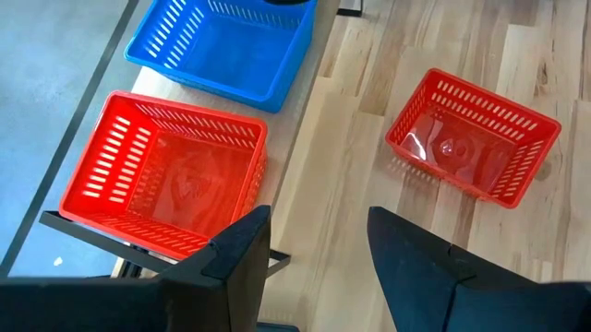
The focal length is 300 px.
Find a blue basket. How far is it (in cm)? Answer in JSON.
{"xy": [226, 45], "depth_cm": 32.3}
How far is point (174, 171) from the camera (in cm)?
29.2
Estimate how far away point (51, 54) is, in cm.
178.5
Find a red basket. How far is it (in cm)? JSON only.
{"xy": [162, 187], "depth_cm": 29.0}
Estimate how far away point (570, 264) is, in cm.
33.6
